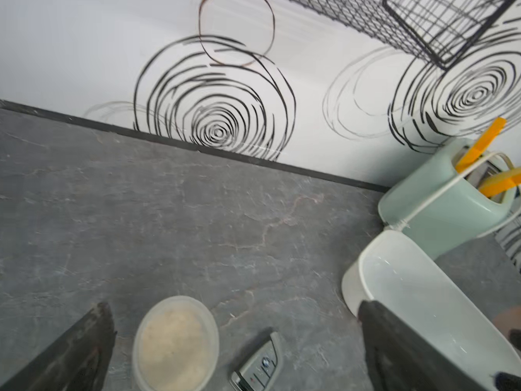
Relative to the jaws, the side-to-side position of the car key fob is 1.9 centimetres right.
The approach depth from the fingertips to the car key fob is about 9.6 centimetres.
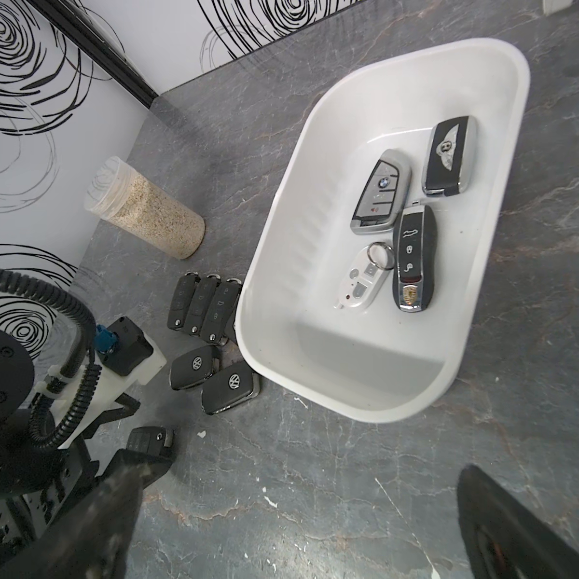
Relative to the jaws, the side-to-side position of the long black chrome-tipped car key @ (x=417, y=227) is 8.6 centimetres right.
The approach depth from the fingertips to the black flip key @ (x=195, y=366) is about 19.8 centimetres.
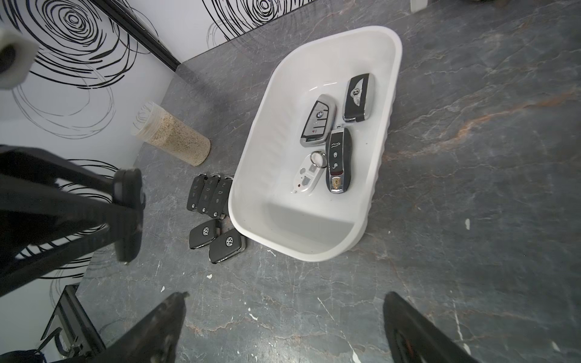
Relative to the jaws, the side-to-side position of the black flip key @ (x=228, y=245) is 8.1 centimetres left.
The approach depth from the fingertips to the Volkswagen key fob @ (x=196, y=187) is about 26.9 centimetres.
